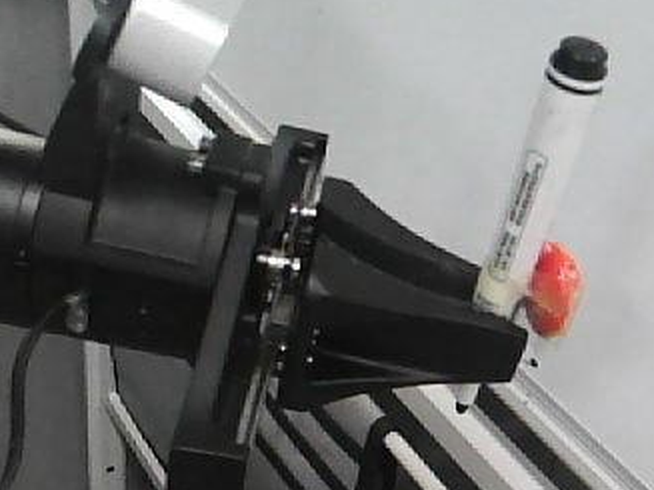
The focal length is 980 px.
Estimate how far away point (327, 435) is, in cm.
58.6
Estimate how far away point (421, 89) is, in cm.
43.1
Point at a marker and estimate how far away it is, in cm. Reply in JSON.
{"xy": [579, 65], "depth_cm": 24.1}
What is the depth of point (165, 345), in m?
0.28
